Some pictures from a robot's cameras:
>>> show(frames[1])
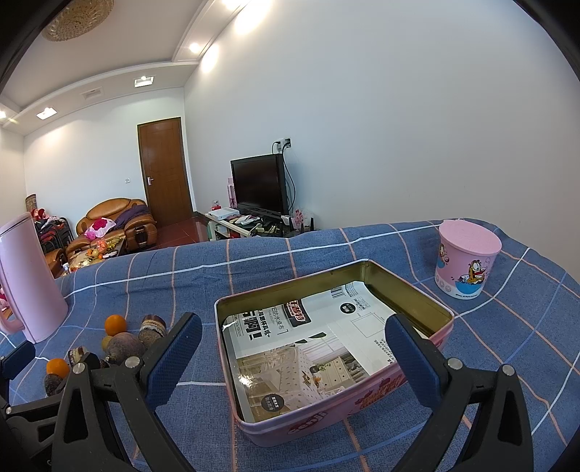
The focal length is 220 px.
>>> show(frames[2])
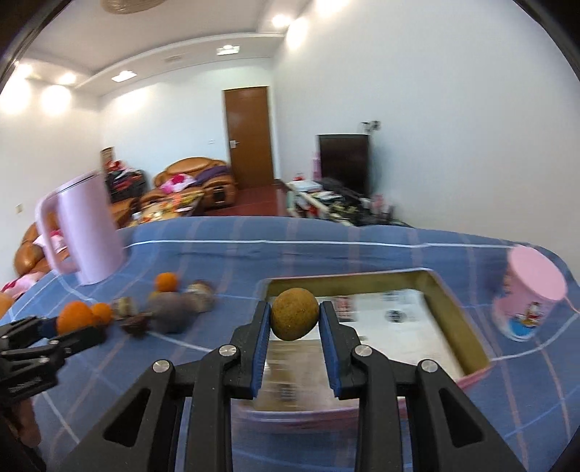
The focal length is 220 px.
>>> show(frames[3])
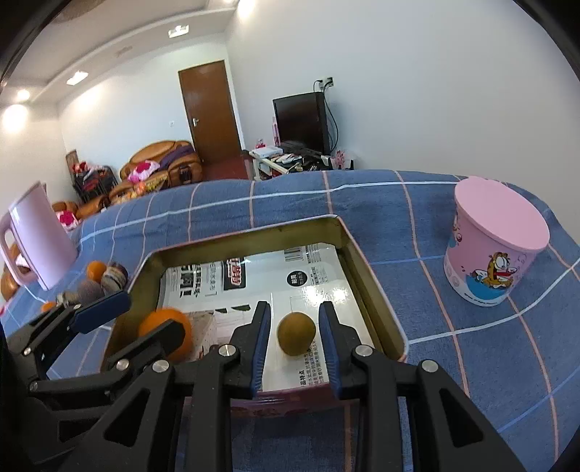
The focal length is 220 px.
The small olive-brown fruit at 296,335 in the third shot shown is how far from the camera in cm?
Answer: 13.6 cm
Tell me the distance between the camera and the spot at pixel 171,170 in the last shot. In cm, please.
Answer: 273.0 cm
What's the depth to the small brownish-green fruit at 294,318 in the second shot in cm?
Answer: 10.8 cm
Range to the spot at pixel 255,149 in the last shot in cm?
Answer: 211.8 cm
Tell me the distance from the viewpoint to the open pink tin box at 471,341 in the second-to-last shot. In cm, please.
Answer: 14.0 cm
